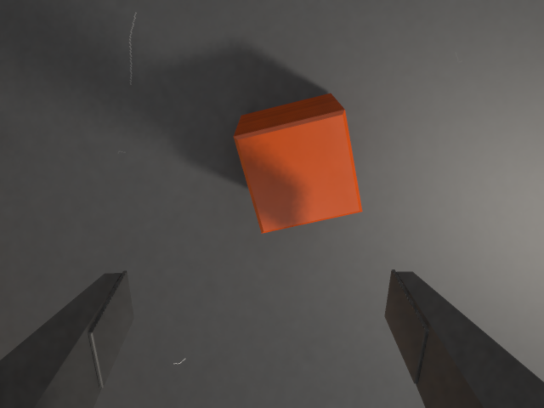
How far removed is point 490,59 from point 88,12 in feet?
0.489

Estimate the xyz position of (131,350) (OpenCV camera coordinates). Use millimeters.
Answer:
(-74, 77, 209)

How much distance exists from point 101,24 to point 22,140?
0.059 m

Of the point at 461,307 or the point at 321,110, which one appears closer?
the point at 321,110

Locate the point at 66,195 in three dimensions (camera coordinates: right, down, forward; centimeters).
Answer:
(-8.9, -0.4, 17.4)

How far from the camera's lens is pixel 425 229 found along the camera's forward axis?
0.590 feet

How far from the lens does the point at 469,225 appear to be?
0.587 ft

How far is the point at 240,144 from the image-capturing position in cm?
12.7

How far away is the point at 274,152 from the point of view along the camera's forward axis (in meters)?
0.128

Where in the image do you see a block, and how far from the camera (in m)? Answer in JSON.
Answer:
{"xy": [298, 162], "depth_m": 0.130}

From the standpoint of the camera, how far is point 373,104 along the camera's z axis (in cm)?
15.7

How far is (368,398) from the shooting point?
0.222m

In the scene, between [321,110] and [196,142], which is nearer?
[321,110]

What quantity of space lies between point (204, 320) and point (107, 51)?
12.9 centimetres

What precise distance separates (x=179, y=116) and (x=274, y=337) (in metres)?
0.120

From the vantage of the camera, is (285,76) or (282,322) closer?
(285,76)

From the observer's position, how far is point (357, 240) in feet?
0.598

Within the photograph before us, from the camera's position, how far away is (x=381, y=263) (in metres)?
0.187
